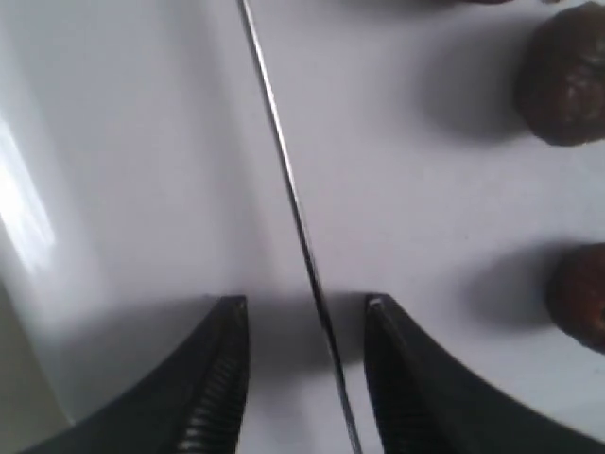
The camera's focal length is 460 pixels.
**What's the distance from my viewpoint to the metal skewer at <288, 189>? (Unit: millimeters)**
~114 mm

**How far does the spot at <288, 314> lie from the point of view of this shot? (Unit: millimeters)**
~125 mm

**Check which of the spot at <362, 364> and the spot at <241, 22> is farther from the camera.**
The spot at <362, 364>

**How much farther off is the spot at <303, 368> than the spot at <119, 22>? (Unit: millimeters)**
~27 mm

